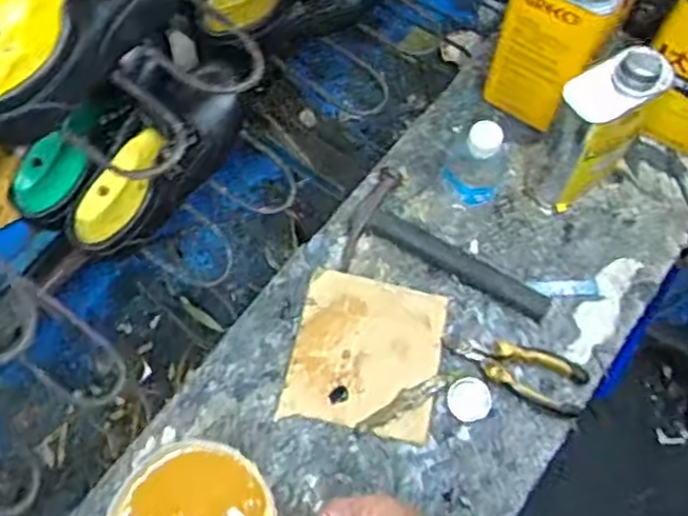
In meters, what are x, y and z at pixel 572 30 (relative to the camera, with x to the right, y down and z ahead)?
(0.228, -0.229, 0.714)

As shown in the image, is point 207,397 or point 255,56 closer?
point 255,56

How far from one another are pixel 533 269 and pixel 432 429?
21.3cm

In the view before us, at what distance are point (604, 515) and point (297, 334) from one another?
95.4 cm

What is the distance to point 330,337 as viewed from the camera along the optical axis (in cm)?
78.7

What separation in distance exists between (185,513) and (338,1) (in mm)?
594

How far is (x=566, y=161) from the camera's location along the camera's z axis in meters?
0.823

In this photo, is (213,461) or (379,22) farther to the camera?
(379,22)

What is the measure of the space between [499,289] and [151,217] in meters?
0.385

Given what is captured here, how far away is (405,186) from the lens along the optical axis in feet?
2.887

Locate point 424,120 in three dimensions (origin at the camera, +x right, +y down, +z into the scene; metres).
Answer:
(0.101, -0.175, 0.908)

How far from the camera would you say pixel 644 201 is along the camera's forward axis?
2.774 feet

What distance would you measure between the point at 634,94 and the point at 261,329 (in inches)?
17.77

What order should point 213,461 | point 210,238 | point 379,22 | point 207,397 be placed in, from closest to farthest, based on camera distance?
1. point 213,461
2. point 207,397
3. point 210,238
4. point 379,22

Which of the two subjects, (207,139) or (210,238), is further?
(210,238)

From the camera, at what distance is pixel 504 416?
766 millimetres

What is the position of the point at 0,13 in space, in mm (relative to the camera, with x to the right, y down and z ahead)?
(-254, -180, 506)

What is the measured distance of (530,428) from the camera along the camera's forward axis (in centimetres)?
76.3

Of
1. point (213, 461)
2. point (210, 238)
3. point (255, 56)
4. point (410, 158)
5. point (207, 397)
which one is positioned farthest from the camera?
point (210, 238)

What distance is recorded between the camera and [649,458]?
144.8cm

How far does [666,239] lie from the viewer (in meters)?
0.844

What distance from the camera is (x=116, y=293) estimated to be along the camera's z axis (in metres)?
1.452

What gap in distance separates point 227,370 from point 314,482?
14.6 centimetres
